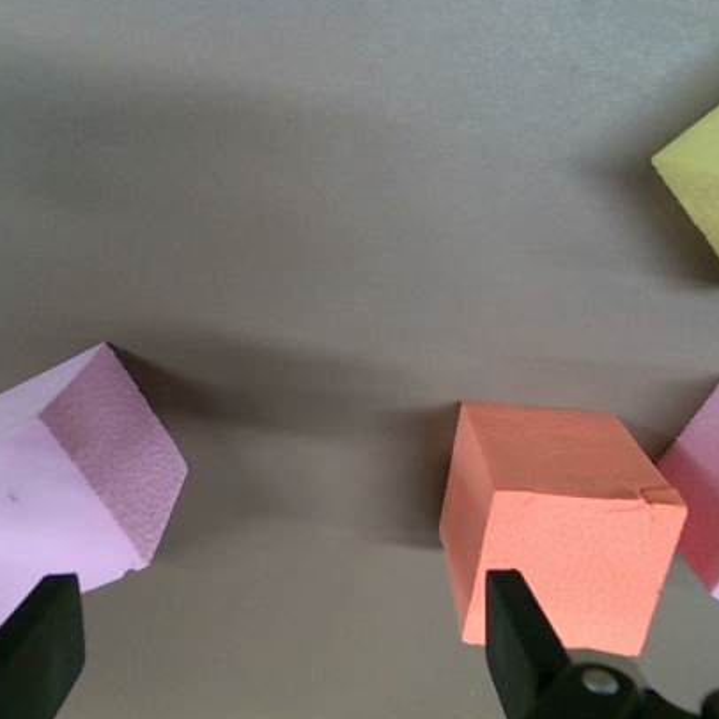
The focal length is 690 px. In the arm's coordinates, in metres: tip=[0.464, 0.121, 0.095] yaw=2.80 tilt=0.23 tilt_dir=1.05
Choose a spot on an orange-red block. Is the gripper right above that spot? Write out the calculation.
Orange-red block: pixel (558, 517)
Where the gripper would land: (309, 398)
Gap right in the image ≈ 0.078 m
Gap up in the image ≈ -0.011 m
Image right, in the arm's axes = (cos(yaw), sin(yaw)) = (cos(2.80), sin(2.80)) = (-0.942, 0.335)
Image up, in the arm's axes = (-sin(yaw), cos(yaw)) = (-0.335, -0.942)
Move = gap right × image right + gap up × image up = 0.078 × (-0.942, 0.335) + (-0.011) × (-0.335, -0.942) = (-0.070, 0.036) m
Target = tip + move = (0.464, 0.121) + (-0.070, 0.036) = (0.394, 0.157) m
Distance to move = √((-0.070)² + 0.036²) = 0.079 m
Lined up (within 0.02 m)? 0.079 ≥ 0.02, so no
